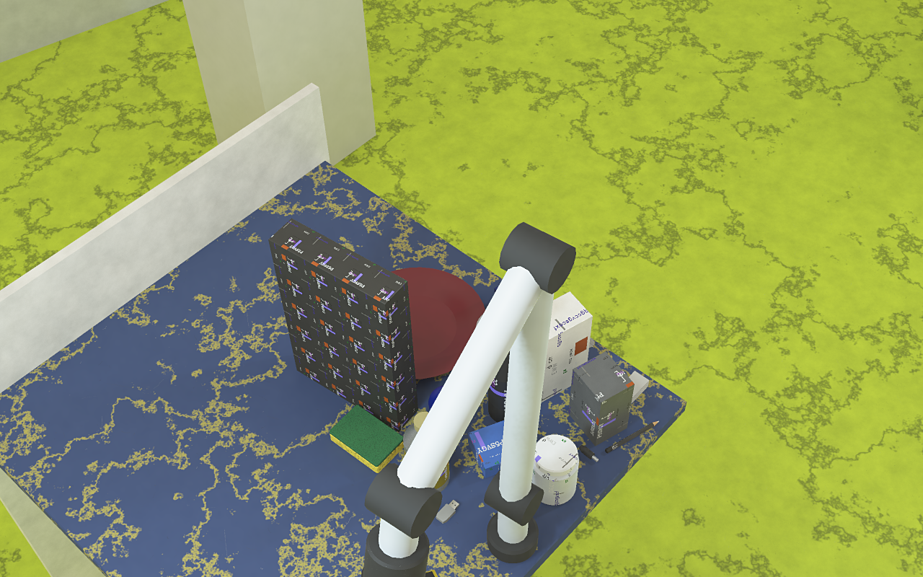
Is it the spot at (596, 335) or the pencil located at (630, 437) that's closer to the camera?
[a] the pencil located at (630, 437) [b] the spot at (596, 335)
a
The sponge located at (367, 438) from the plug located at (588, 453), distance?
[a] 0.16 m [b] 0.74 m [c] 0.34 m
c
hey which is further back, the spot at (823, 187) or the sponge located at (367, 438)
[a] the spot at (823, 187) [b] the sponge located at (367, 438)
a
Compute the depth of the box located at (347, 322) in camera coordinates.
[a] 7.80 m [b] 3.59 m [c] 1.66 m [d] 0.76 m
c
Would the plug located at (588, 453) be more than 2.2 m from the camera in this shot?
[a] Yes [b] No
b
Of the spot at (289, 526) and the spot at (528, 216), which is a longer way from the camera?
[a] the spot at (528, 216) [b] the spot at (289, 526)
a
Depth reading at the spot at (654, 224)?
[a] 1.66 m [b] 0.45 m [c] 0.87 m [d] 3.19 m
d
